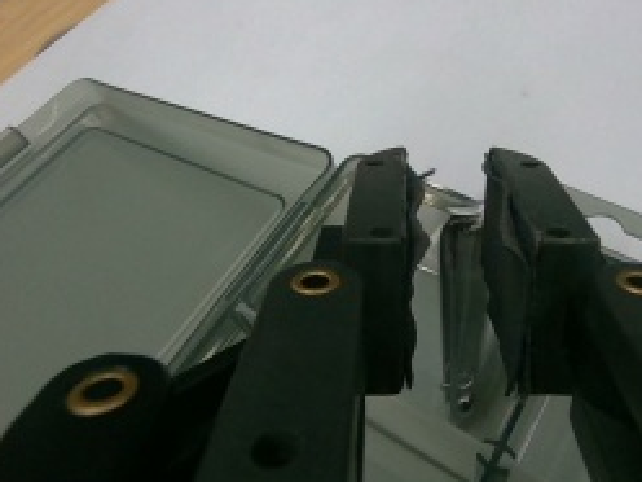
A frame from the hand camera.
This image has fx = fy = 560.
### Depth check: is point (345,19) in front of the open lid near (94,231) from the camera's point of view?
No.

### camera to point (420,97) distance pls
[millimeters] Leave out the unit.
211

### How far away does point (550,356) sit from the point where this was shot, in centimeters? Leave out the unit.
7.7

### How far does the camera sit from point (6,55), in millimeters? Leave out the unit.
313

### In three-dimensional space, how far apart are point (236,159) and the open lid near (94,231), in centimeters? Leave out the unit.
5.4

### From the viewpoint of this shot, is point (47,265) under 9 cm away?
No.

